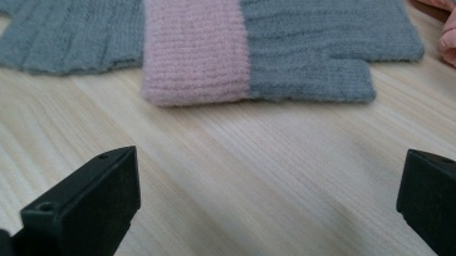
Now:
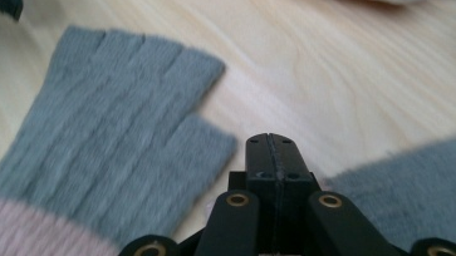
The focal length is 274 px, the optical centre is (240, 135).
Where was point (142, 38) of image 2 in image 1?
out of view
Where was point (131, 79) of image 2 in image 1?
out of view
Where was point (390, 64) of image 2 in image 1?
out of view
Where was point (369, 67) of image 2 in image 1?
out of view
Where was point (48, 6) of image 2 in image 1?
out of view
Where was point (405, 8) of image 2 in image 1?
out of view
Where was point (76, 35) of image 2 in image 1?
out of view
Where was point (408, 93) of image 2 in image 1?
out of view
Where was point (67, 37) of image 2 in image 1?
out of view
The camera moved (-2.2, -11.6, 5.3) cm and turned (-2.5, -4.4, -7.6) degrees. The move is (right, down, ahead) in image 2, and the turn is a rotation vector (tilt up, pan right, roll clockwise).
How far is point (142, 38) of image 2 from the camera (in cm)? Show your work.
Same point in image 1: out of view, so can't triangulate
Depth by eye ≈ 15.5 cm
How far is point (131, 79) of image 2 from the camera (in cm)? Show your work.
Same point in image 1: out of view, so can't triangulate
Depth by eye ≈ 13.9 cm
